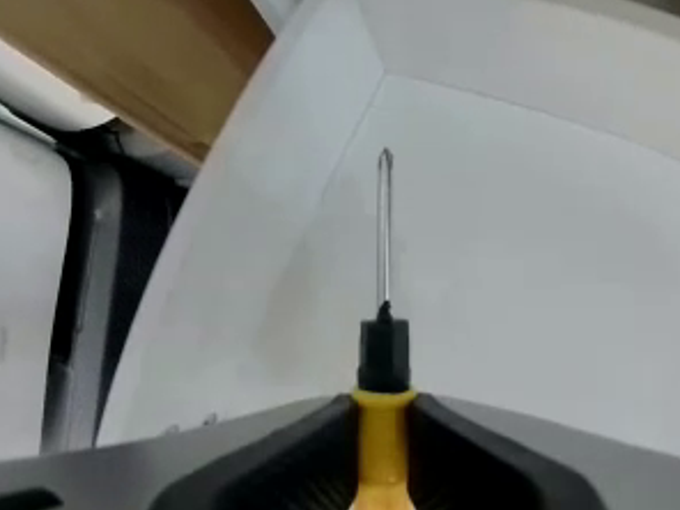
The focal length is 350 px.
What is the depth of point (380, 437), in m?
0.101
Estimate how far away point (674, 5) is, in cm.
19.2
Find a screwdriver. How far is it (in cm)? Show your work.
Pixel: (384, 393)
Edges: (354, 395), (414, 395)
Size in pixels = 414 - 354 = 60 px
Actual size ≈ 1.9 cm
Distance = focal length · actual size / size in pixels = 350 · 1.9 / 60 = 11.1 cm
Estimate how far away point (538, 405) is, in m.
0.148
